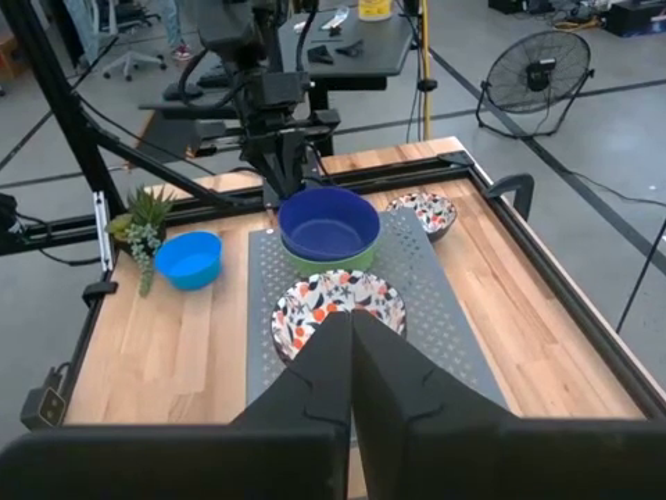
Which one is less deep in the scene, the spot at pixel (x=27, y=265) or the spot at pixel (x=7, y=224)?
spot at pixel (x=7, y=224)
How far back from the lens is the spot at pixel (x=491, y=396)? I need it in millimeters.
402
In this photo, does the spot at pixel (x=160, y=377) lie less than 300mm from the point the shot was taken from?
nope
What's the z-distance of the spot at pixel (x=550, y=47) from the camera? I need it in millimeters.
2589
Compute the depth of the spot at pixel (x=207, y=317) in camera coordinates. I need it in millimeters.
713
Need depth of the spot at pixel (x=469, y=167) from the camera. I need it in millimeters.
959
